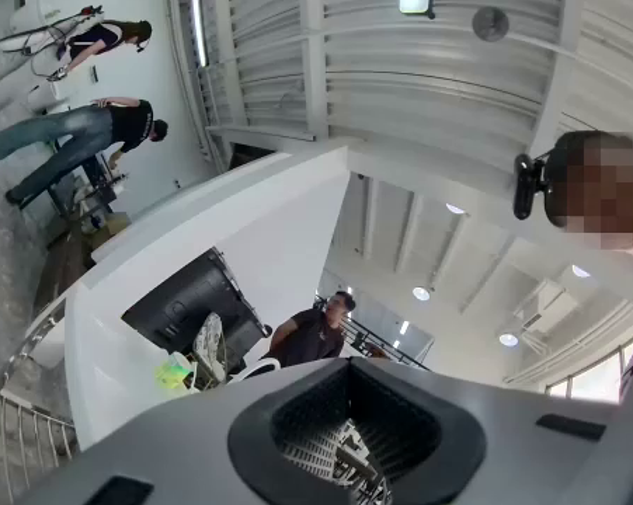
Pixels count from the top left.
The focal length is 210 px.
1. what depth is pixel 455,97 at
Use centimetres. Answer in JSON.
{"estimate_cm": 109.0}
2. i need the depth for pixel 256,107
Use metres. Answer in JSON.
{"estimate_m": 2.673}
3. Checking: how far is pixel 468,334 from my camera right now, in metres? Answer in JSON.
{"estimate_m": 5.512}
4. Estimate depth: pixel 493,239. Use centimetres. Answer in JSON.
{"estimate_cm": 410.7}
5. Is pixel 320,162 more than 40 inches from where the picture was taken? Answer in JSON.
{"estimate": true}
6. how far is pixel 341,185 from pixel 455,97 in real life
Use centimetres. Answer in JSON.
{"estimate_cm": 243.6}
